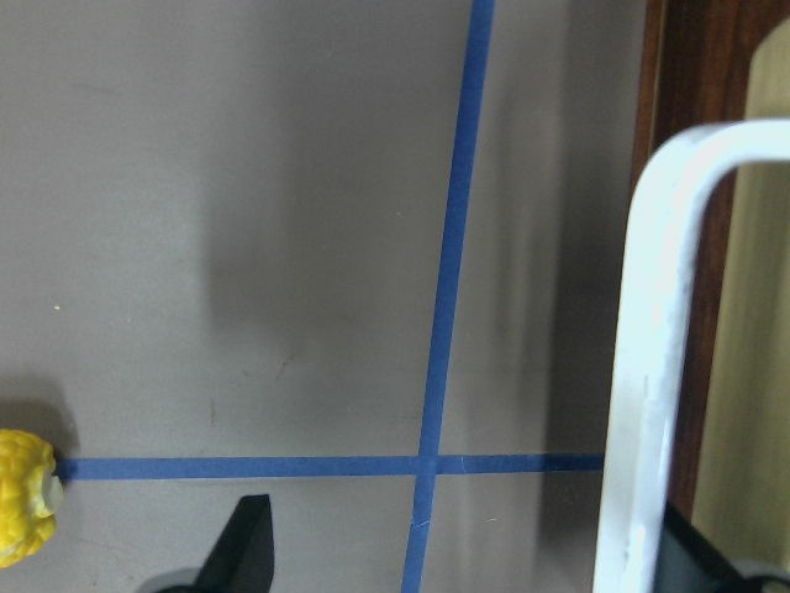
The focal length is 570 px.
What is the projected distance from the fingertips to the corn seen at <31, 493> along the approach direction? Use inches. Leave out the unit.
1.7
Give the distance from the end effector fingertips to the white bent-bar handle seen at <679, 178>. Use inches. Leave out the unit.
4.2
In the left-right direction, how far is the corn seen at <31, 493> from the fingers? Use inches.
left by 5.7
